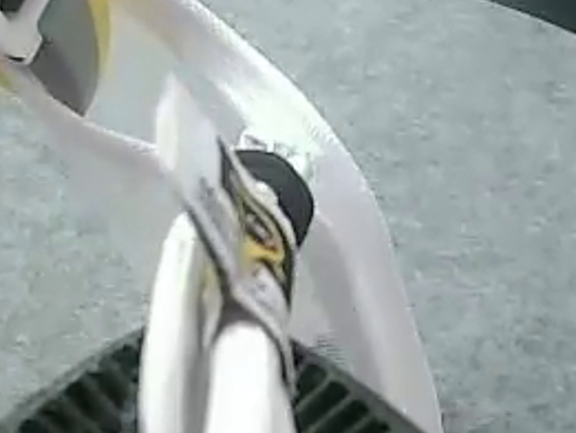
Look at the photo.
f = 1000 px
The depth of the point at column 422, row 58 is 21.8 inches.
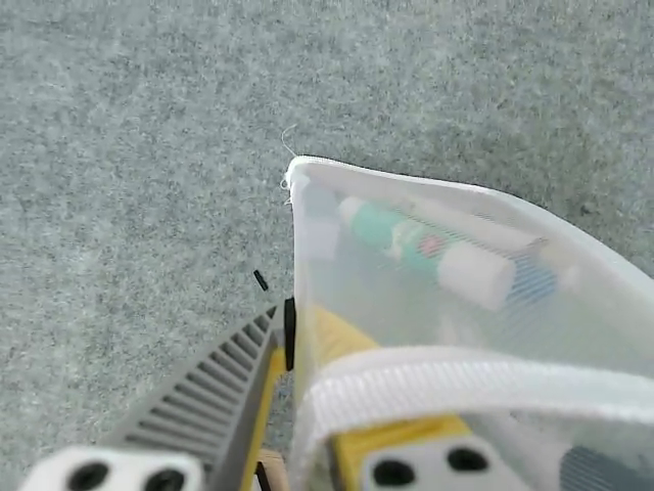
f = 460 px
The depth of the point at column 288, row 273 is 10.5 inches.
